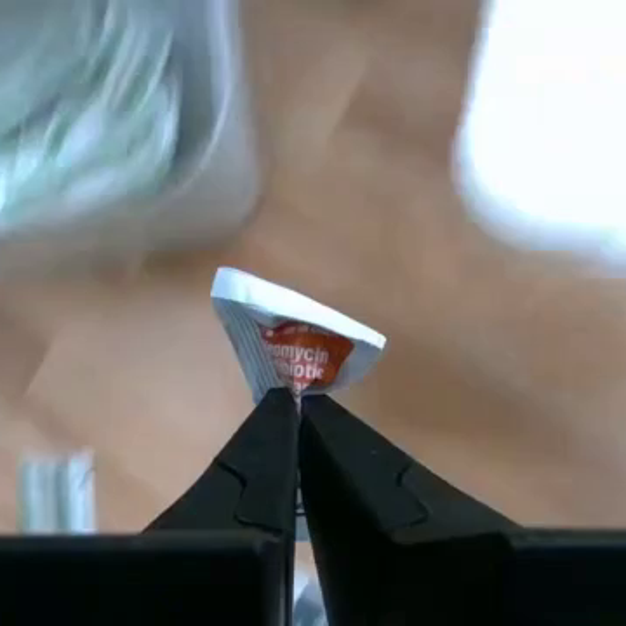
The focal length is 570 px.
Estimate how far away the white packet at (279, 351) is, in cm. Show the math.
Physical size: about 2.3 cm
Endpoints: (257, 400), (305, 297)
Size in the image = sqrt((305 - 257)^2 + (400 - 297)^2) = 114 px
Depth = focal length * physical size / size in the image = 570 * 2.3 / 114 = 11.5 cm
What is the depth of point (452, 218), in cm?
20.8
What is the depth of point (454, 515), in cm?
6.0
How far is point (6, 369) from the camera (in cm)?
24.7
